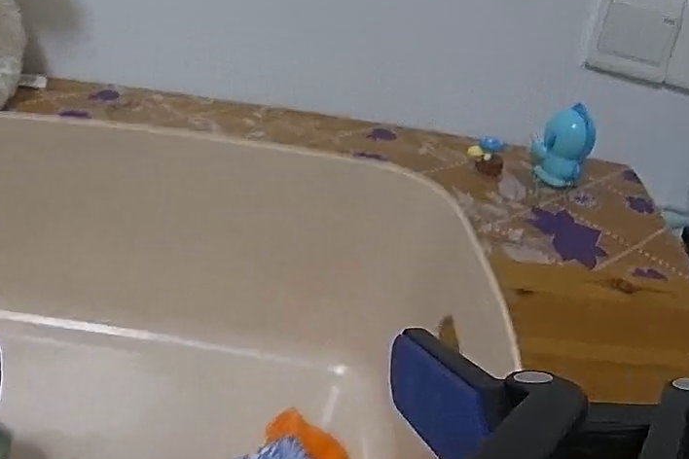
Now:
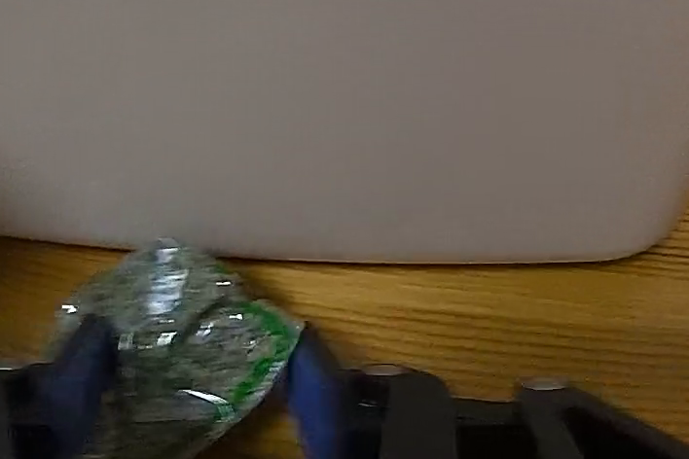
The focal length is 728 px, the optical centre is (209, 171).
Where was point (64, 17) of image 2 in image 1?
out of view
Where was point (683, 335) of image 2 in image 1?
out of view
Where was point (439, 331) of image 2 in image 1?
out of view
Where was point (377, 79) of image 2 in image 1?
out of view
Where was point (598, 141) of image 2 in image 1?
out of view
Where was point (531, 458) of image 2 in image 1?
on the gripper
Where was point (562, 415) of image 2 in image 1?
on the gripper
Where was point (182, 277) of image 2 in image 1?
out of view
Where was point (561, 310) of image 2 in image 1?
out of view
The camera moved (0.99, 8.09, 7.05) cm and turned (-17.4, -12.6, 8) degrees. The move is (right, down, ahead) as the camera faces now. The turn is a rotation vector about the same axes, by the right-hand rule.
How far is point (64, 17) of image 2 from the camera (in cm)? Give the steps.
Same point in image 1: out of view, so can't triangulate
Estimated depth ≈ 12.5 cm
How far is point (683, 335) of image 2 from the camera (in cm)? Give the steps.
Same point in image 1: out of view, so can't triangulate
Estimated depth ≈ 15.3 cm
